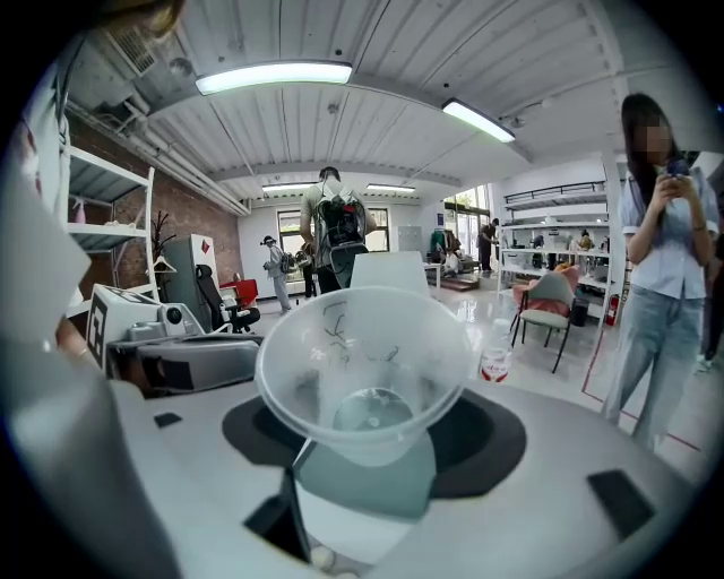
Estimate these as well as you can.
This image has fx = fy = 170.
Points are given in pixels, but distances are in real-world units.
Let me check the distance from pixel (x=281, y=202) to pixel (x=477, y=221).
6.9 m.
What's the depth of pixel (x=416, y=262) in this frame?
0.3 m.
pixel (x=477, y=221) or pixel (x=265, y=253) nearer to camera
Pixel (x=265, y=253).
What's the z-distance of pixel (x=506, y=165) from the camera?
2.6 m.
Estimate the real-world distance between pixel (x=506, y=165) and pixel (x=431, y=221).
3.1 m.
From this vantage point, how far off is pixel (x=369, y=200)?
4.8 m.
